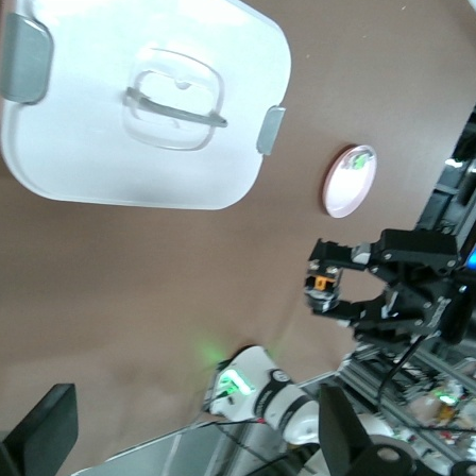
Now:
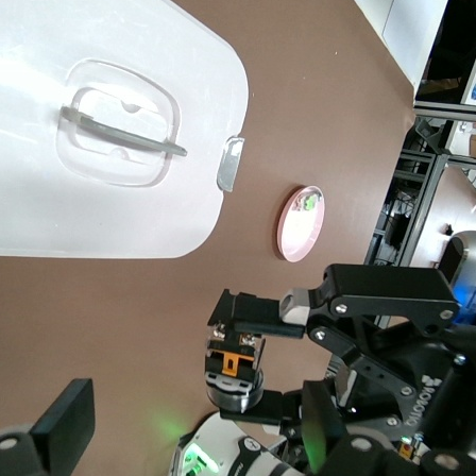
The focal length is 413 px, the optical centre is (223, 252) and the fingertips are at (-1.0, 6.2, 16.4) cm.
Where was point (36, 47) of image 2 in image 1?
[109, 42]
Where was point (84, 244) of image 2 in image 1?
[143, 196]
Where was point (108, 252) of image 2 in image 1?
[162, 203]
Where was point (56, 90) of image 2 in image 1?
[123, 75]
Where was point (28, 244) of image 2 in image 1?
[100, 195]
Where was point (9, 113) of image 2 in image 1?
[88, 95]
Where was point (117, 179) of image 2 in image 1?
[169, 144]
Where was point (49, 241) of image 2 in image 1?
[116, 192]
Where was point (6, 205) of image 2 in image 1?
[85, 164]
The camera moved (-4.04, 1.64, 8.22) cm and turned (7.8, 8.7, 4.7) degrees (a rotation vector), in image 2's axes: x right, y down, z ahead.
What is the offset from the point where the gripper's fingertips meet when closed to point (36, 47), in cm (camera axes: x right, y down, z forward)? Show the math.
In image 1: (109, 42)
Lens distortion: small
With the camera's turn undone = (109, 42) rotated by (-7.8, -8.7, -4.7) degrees = (32, 111)
Parallax in y = 111 - 47 = 64 px
Pixels from centre = 111 - 252 = -141 px
Depth = (focal length * move down - pixels from centre * move ahead) / parallax = (413 * 1.64 - (-141) * 8.22) / 64 = (677.32 - (-1159.02)) / 64 = 1836.34 / 64 = 28.7 cm
Right of the camera ≈ -13.2 cm
Down from the camera ≈ -14.4 cm
From the fingertips = (right, down, depth) - fingertips = (-13.2, -14.4, 28.7) - (-1.0, 6.2, 16.4) = (-12.2, -20.6, 12.3) cm
Between the fingers? no
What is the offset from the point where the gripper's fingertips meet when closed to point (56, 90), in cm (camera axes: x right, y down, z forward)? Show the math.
In image 1: (123, 75)
Lens distortion: small
With the camera's turn undone = (123, 75) rotated by (-7.8, -8.7, -4.7) degrees = (48, 142)
Parallax in y = 142 - 90 = 52 px
Pixels from centre = 142 - 252 = -110 px
Depth = (focal length * move down - pixels from centre * move ahead) / parallax = (413 * 1.64 - (-110) * 8.22) / 52 = (677.32 - (-904.2)) / 52 = 1581.52 / 52 = 30.4 cm
Right of the camera = (x - centre x) * depth / focal length = (56 - 223) * 30.4 / 413 = -12.3 cm
Down from the camera = (y - centre y) * depth / focal length = (90 - 252) * 30.4 / 413 = -11.9 cm
From the fingertips = (right, down, depth) - fingertips = (-12.3, -11.9, 30.4) - (-1.0, 6.2, 16.4) = (-11.3, -18.1, 14.0) cm
Between the fingers? no
